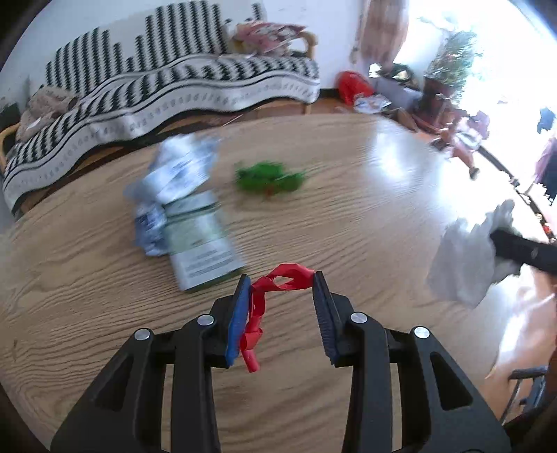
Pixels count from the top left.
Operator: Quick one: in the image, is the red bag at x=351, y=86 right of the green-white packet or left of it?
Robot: right
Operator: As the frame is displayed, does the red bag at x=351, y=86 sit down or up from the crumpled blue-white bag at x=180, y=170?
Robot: up
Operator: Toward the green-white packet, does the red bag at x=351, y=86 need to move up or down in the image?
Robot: down
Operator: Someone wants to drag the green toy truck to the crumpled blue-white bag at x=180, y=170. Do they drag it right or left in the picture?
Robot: left
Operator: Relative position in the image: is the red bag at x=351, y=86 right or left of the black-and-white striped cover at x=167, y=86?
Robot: right
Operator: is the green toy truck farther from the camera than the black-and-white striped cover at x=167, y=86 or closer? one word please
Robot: closer
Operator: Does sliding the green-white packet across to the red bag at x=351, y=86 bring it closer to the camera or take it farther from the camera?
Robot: farther
